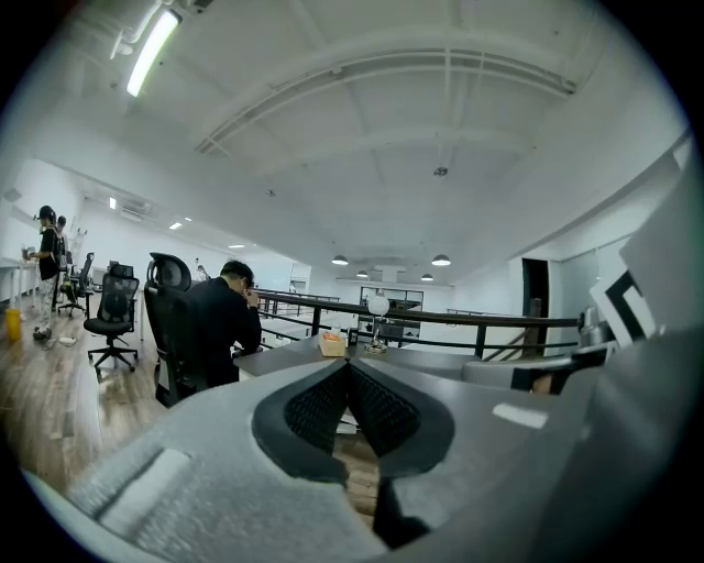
1. Distance from the spot at pixel column 209, row 212 to the spot at pixel column 447, row 375?
a. 2.08 m
b. 4.19 m
b.
2. Is the spot at pixel column 369, row 189 farther from the camera than the spot at pixel column 341, row 155, or is it the other way around?
a. the spot at pixel column 341, row 155
b. the spot at pixel column 369, row 189
b.
3. nearer the camera? the spot at pixel column 321, row 158 or the spot at pixel column 447, row 375
a. the spot at pixel column 447, row 375
b. the spot at pixel column 321, row 158
a.
4. the depth at the spot at pixel column 209, row 212?
a. 1.37 m
b. 4.88 m
c. 2.59 m
c.
5. farther from camera: the spot at pixel column 275, row 156 or the spot at pixel column 399, row 355?
a. the spot at pixel column 275, row 156
b. the spot at pixel column 399, row 355
a.
